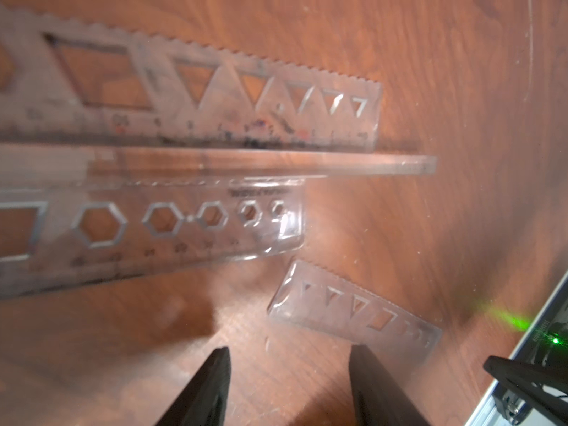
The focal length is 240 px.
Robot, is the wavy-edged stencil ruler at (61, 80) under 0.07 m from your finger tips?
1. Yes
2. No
2.
